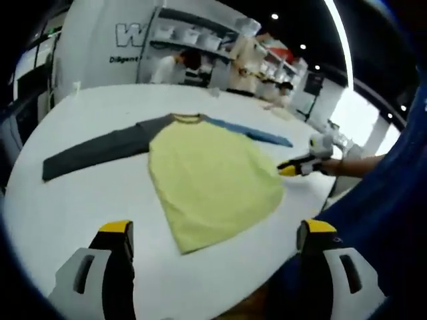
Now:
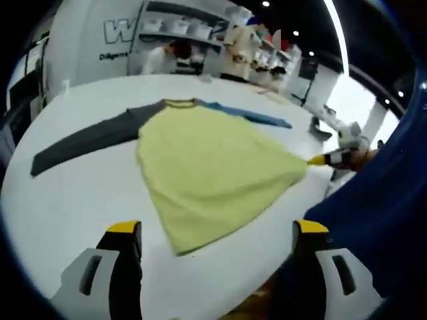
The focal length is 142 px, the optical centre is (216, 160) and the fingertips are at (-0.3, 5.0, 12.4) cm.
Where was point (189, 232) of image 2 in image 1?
[194, 235]
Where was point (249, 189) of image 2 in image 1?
[248, 204]
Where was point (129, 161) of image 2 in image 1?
[140, 173]
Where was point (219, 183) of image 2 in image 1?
[222, 198]
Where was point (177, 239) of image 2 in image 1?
[184, 242]
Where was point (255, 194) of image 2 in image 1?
[254, 210]
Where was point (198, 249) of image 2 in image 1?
[201, 251]
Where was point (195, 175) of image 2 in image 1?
[201, 190]
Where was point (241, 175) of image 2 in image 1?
[242, 193]
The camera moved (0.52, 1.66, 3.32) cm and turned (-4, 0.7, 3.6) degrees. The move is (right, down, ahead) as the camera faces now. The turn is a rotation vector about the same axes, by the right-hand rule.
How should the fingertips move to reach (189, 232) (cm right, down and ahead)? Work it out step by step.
Match in image 1: (194, 235)
Lens distortion: too large to triangulate
Depth by eye ≈ 15.9 cm
Right of the camera ≈ -3.4 cm
Down from the camera ≈ 9.0 cm
Offset = (right, down, depth) - fingertips = (-3.4, 9.0, 15.9) - (-0.3, 5.0, 12.4) = (-3.1, 4.0, 3.5) cm
Is that point where the fingertips would close? no
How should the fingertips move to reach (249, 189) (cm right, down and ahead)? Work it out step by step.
Match in image 1: (248, 204)
Lens distortion: small
With the camera's turn undone = (248, 204) rotated by (4, -0.7, -3.6) degrees = (248, 191)
Parallax in y = 191 - 189 = 2 px, too small to triangulate
Depth by eye ≈ 23.7 cm
Right of the camera ≈ 5.7 cm
Down from the camera ≈ 5.1 cm
Offset = (right, down, depth) - fingertips = (5.7, 5.1, 23.7) - (-0.3, 5.0, 12.4) = (6.0, 0.1, 11.3) cm
Is that point where the fingertips would close? no
